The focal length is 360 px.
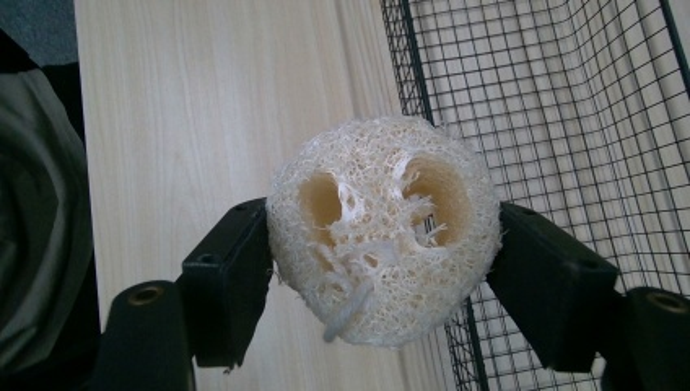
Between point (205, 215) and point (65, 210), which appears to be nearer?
point (205, 215)

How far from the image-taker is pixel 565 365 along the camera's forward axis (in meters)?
0.07

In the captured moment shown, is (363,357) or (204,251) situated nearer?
(204,251)

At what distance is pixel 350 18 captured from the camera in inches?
11.12

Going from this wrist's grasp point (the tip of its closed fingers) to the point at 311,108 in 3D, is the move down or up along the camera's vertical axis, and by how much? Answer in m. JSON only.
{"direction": "up", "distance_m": 0.073}

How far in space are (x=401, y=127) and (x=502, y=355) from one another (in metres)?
0.23

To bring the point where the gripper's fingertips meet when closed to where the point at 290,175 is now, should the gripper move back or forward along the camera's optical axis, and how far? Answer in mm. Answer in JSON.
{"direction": "back", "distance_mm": 24}

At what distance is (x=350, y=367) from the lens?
24.8 cm

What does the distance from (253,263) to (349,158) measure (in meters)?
0.03

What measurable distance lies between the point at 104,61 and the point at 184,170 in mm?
114

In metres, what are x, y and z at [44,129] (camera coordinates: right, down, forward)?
(-0.298, -0.065, 0.349)

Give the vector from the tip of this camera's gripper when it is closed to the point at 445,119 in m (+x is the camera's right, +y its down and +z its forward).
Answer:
(0.068, -0.064, 0.158)

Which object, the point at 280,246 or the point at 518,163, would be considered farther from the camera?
the point at 518,163

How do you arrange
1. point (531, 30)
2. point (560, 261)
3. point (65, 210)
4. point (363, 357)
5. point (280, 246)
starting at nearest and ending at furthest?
1. point (560, 261)
2. point (280, 246)
3. point (363, 357)
4. point (531, 30)
5. point (65, 210)

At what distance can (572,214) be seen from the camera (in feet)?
0.85

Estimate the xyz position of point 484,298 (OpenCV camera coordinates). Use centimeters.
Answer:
(10.0, 7.4, 25.1)

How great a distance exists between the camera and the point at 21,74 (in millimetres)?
375

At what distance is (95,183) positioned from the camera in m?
0.27

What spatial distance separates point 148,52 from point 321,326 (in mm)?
253

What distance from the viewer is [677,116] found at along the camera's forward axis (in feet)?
0.87

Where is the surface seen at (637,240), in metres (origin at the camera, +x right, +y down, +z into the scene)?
(0.212, 0.033, 0.254)

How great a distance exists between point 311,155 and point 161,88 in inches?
9.67

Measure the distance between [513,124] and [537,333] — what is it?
227mm

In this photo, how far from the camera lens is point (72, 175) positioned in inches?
13.60

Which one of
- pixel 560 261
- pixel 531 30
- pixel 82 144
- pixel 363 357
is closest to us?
pixel 560 261

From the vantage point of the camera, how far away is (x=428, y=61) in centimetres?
27.6

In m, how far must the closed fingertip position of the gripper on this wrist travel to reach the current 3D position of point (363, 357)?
0.17
